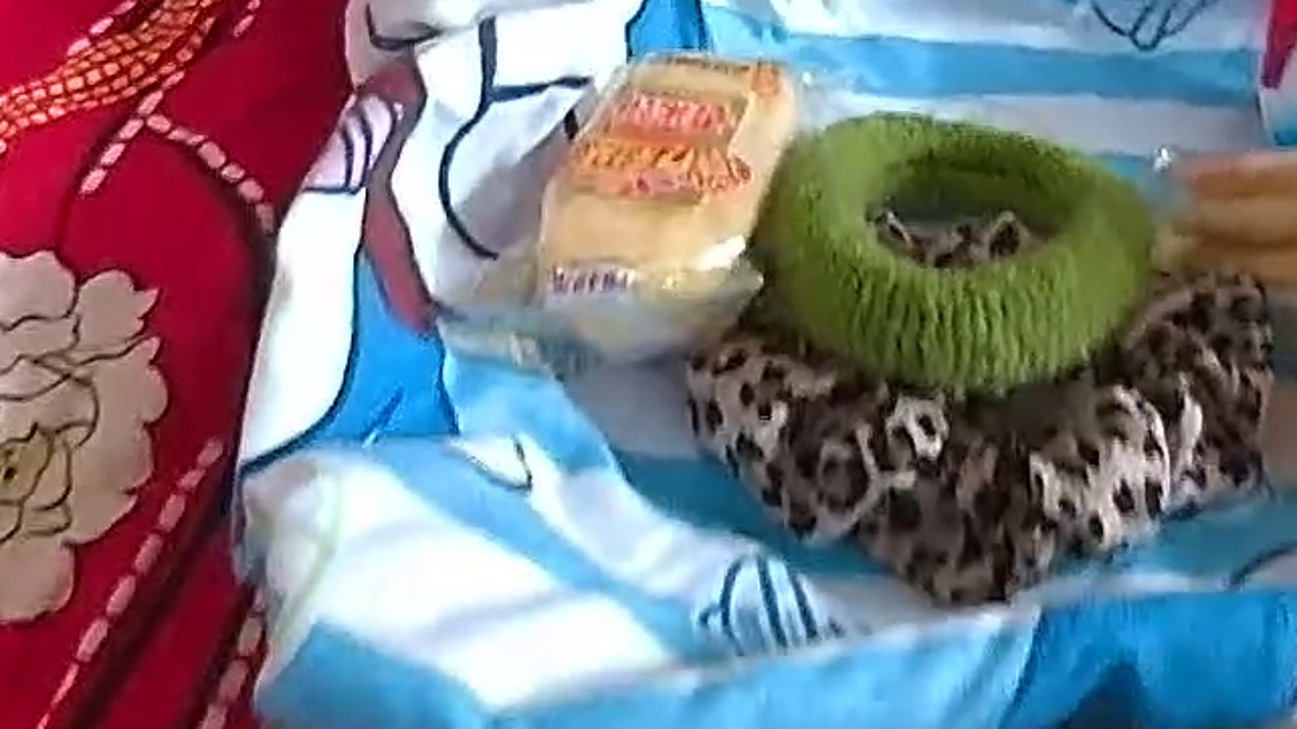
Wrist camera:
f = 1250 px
Of the blue-striped cartoon cloth at (493, 651) and the leopard-print scrunchie at (988, 449), the camera is farther from the leopard-print scrunchie.
The yellow wrapped cake at (659, 206) is approximately 3.7cm in width.
The scene depth at the yellow wrapped cake at (659, 206) is 20.4cm.
